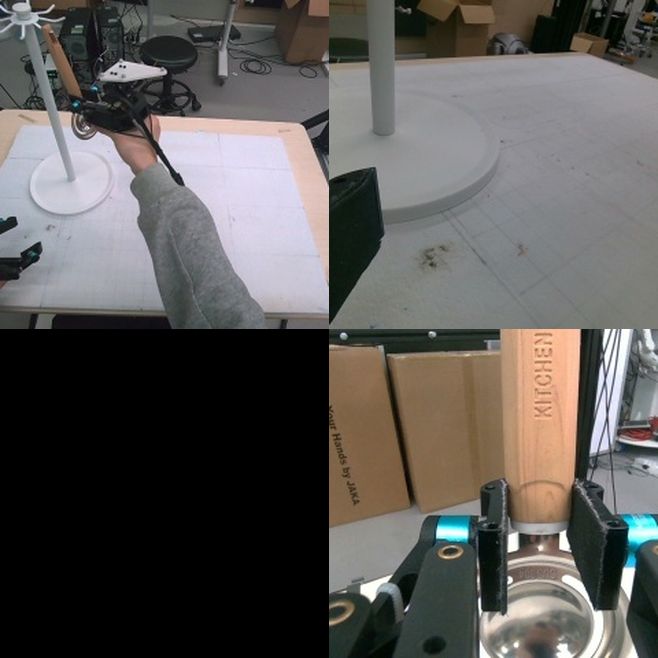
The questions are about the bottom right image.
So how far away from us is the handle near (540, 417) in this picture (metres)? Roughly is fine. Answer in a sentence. The range from the camera to the handle near (540, 417) is 0.1m.
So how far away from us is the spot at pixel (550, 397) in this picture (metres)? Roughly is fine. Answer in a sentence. The range from the camera to the spot at pixel (550, 397) is 0.1m.
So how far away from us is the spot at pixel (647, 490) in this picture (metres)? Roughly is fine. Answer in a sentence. The range from the camera to the spot at pixel (647, 490) is 2.0m.
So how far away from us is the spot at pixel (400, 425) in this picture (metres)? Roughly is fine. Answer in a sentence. The range from the camera to the spot at pixel (400, 425) is 1.7m.
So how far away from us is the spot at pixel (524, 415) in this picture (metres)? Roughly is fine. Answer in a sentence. The range from the camera to the spot at pixel (524, 415) is 0.1m.
